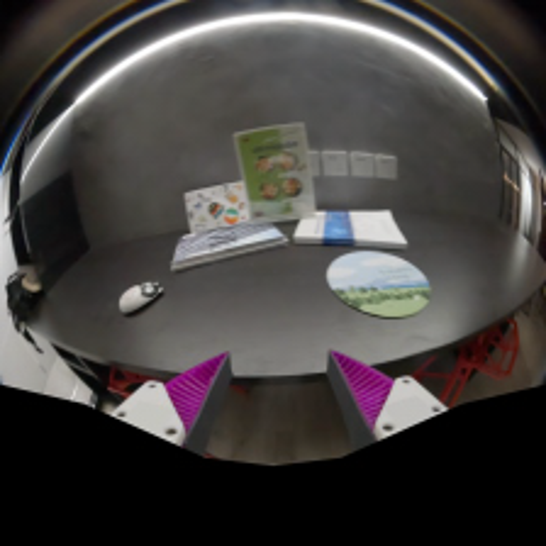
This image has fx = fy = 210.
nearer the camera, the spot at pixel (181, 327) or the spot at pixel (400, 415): The spot at pixel (400, 415).
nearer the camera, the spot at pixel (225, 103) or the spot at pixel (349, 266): The spot at pixel (349, 266).
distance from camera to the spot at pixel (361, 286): 37 centimeters.
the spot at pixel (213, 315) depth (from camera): 35 centimeters.
